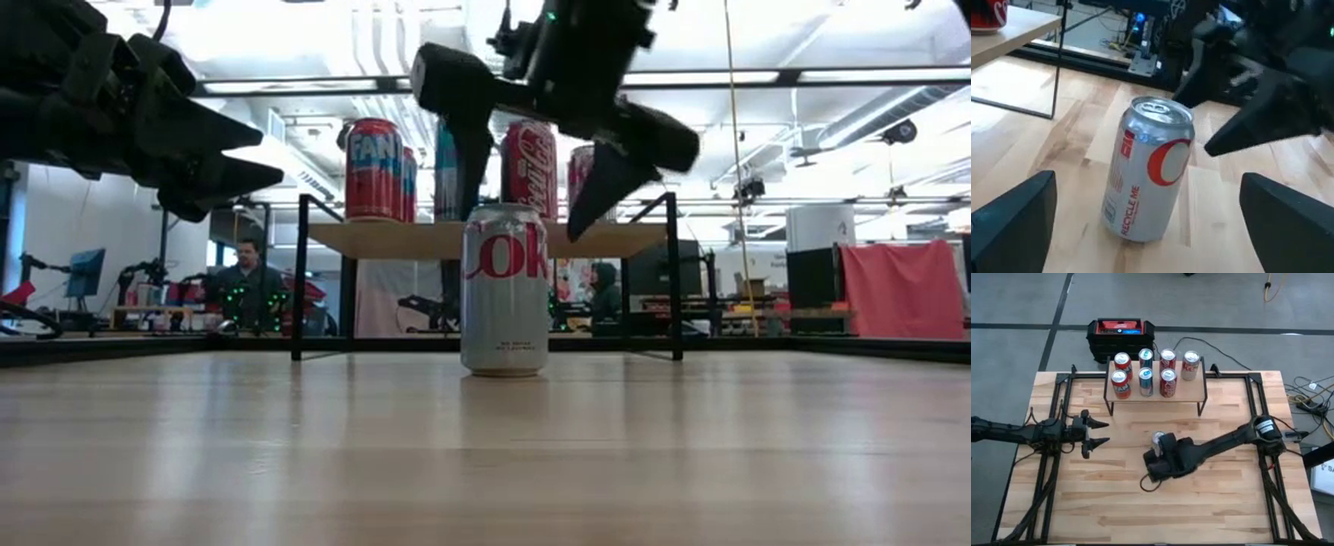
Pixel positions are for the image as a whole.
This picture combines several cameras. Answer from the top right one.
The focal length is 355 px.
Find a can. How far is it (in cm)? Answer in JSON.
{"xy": [1146, 171], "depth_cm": 28.2}
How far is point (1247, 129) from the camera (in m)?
0.260
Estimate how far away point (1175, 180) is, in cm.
29.6
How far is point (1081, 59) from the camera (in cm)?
77.4
